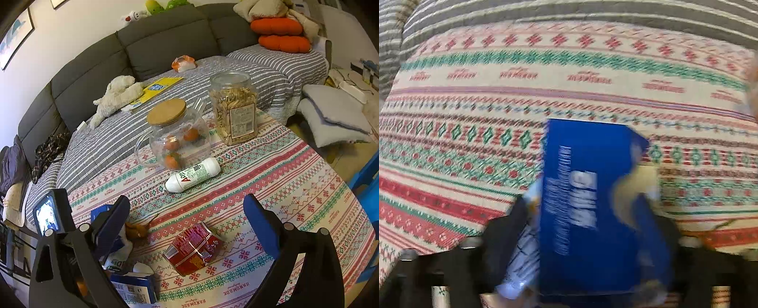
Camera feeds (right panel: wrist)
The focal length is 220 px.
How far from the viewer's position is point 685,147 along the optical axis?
166mm

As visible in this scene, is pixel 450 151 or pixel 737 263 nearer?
pixel 737 263

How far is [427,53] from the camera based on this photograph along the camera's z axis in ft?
0.78

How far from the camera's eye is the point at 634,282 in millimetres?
89

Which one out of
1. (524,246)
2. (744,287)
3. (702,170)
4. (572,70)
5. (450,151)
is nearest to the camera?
(744,287)

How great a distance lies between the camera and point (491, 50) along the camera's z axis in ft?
0.73

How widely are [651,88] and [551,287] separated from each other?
179 millimetres

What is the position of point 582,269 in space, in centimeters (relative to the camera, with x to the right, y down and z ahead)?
(0.6, 5.2, 9.2)

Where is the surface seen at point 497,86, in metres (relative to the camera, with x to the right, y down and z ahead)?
(-0.070, -0.065, 0.205)

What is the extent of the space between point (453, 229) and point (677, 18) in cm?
31.7

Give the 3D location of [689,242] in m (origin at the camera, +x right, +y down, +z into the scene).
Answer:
(0.047, 0.035, 0.074)

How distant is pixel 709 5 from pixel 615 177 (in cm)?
25.9

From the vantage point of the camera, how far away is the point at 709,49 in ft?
0.66

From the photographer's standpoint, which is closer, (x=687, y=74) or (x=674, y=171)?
(x=674, y=171)

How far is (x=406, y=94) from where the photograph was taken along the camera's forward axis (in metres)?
0.22

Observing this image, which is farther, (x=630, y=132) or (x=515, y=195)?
(x=515, y=195)

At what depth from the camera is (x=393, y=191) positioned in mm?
172

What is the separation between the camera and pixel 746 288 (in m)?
0.05

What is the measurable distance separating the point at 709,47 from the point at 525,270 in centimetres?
27.8

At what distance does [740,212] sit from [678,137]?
85 mm

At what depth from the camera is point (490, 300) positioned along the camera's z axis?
100 millimetres

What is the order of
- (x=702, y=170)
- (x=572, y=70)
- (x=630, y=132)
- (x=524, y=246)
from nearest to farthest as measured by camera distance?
(x=524, y=246), (x=630, y=132), (x=702, y=170), (x=572, y=70)

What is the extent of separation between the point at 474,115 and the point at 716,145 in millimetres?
221
